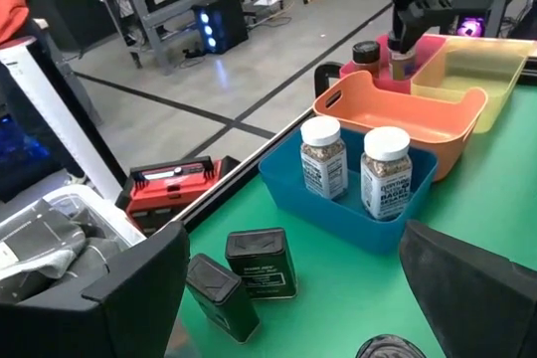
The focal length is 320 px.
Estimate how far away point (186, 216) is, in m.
0.450
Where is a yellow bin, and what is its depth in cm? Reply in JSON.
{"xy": [474, 63], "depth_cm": 56.6}
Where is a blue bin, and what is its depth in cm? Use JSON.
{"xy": [342, 217], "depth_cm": 35.1}
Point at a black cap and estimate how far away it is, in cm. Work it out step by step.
Pixel: (366, 50)
Edges: (353, 52), (379, 52)
Apparent size = 379 − 353 = 26 px
Actual size ≈ 4.1 cm
Distance from the camera = focal length × actual size ÷ apparent size = 320 × 4.1 ÷ 26 = 50.5 cm
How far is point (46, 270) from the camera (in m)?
0.220
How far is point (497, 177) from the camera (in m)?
0.411
